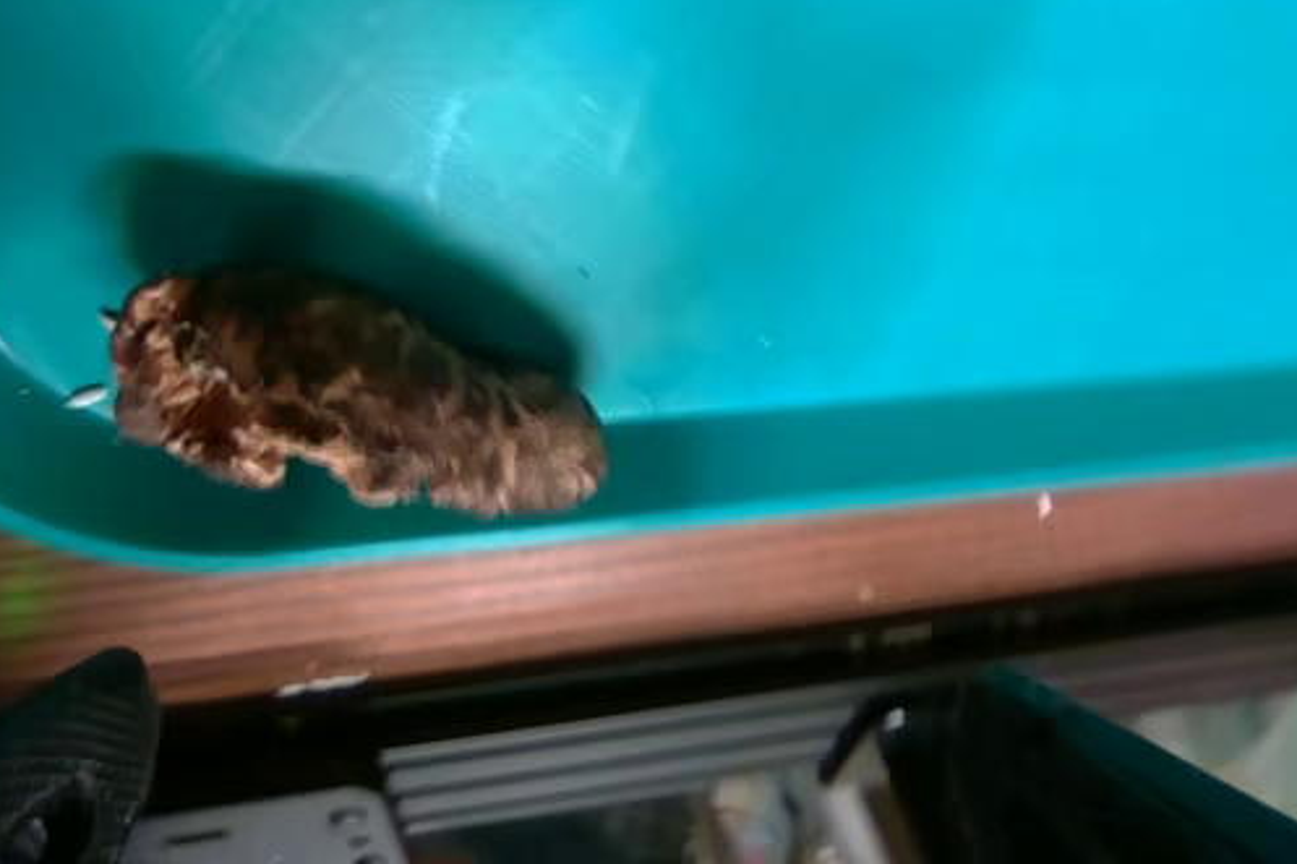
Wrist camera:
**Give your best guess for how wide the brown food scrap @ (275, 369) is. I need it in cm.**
Around 2.4 cm, I'd say.

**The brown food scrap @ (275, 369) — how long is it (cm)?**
About 6.8 cm.

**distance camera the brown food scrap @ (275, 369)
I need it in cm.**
It's 10.3 cm away.

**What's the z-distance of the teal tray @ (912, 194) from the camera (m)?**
The camera is 0.127 m from the teal tray @ (912, 194).

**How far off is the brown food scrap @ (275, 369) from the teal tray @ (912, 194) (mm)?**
It's about 95 mm.

